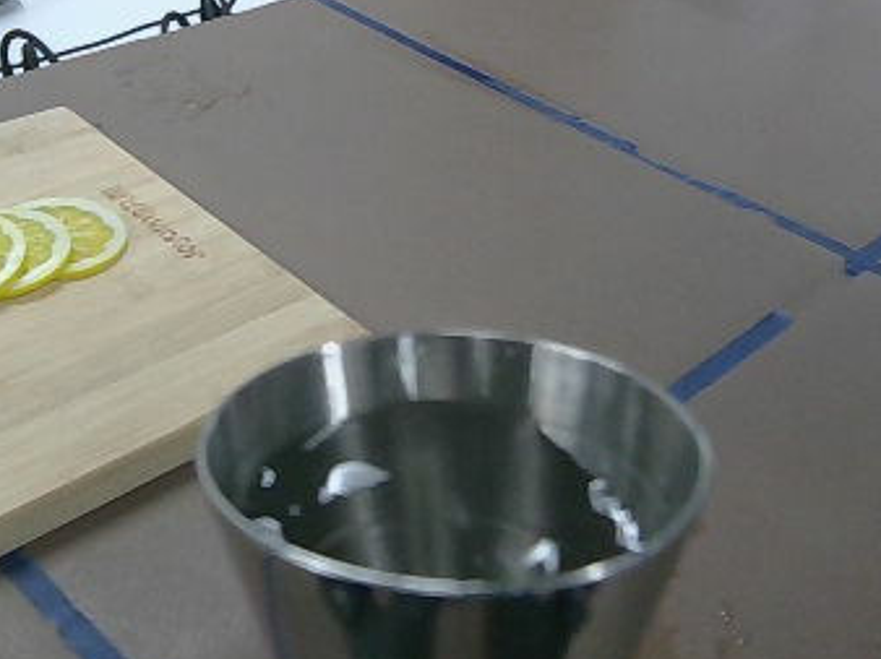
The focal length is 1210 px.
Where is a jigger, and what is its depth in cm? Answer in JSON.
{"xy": [454, 514], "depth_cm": 14.7}
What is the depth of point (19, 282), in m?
0.48
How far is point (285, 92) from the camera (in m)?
0.69
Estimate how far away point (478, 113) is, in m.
0.68
